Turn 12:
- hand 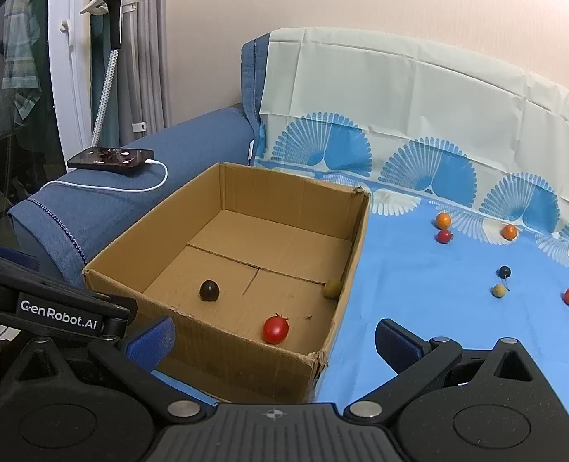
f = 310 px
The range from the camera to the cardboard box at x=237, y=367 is 268 mm.
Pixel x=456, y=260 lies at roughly 555 mm from the camera.
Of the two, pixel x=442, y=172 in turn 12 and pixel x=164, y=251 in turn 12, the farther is pixel x=442, y=172 in turn 12.
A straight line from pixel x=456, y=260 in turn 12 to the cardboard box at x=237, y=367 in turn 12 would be 491 mm long.
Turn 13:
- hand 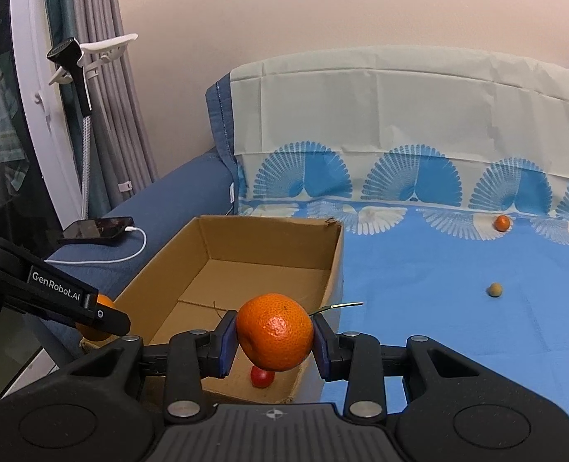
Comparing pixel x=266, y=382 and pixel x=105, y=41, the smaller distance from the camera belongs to pixel x=266, y=382.
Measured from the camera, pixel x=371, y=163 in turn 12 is 773 mm away.
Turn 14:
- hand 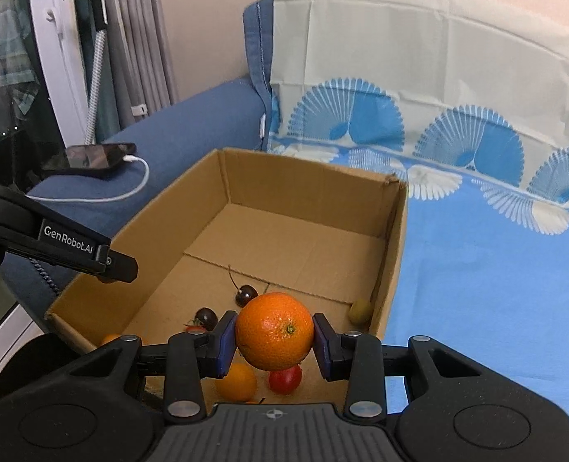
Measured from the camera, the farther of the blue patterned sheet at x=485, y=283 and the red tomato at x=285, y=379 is the blue patterned sheet.
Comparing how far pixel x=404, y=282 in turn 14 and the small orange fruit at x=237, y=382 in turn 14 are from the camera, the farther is pixel x=404, y=282 in turn 14.
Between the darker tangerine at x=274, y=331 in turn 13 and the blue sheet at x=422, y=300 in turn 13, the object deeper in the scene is the blue sheet.
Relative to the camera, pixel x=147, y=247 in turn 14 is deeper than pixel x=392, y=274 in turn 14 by 96 mm.
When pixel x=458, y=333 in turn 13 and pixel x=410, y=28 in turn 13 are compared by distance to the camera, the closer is pixel x=458, y=333 in turn 13.
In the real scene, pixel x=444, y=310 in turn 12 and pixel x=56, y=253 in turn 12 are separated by 577 mm, point to point.
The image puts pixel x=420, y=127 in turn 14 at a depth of 599 mm.
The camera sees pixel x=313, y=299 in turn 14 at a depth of 361 mm.
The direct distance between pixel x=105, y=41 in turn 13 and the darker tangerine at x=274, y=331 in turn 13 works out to 924 mm.
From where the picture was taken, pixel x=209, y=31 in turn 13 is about 868 mm away.
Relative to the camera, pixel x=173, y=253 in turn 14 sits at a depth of 400 mm.
